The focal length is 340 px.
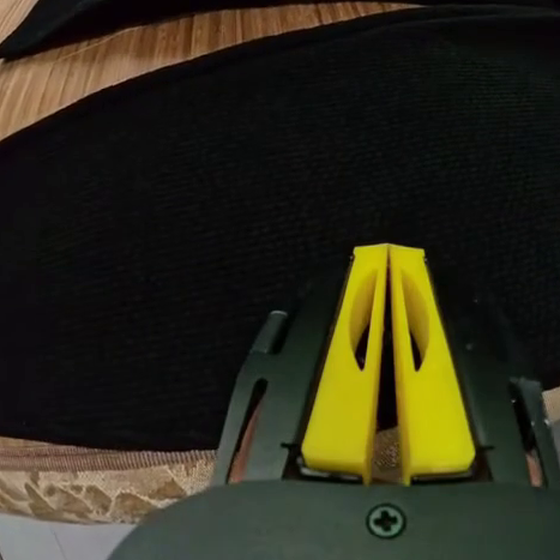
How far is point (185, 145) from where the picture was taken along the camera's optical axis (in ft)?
0.779

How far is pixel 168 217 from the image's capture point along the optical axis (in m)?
0.227

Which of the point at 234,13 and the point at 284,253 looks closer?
the point at 284,253

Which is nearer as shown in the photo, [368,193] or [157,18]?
[368,193]

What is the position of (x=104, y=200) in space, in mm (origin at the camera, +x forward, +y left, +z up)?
(238, 132, 54)

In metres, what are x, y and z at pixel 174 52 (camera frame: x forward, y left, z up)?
(0.302, 0.124, 0.225)

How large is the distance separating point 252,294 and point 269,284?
0.038ft

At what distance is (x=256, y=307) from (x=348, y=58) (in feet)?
0.699

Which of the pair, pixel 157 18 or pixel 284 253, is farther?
pixel 157 18

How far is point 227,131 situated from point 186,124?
0.114 ft

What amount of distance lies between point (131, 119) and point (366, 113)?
0.189 metres

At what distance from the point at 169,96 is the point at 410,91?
0.195 metres

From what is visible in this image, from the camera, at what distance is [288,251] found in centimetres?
21.2

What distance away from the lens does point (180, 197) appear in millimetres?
229

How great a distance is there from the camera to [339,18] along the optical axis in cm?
29.1

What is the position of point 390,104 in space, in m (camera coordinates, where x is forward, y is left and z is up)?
(0.228, -0.078, 0.135)

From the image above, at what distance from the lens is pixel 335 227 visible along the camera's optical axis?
0.692 feet

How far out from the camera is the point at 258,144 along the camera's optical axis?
0.762 feet

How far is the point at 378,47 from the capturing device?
0.235 meters

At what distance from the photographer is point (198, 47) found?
30.0 centimetres

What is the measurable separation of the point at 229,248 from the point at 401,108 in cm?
16.3
